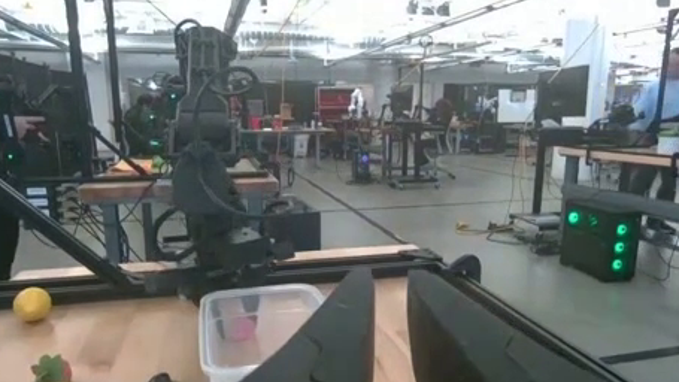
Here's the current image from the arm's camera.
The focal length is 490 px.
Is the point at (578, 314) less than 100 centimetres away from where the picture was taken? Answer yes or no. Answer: no
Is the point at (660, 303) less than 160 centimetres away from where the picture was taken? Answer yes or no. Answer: no
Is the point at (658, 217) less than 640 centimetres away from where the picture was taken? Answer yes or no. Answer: yes
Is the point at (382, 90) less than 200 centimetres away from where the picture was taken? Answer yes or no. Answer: no
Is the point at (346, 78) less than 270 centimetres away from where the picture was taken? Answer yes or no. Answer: no
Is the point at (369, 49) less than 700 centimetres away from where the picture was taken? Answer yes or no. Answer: yes
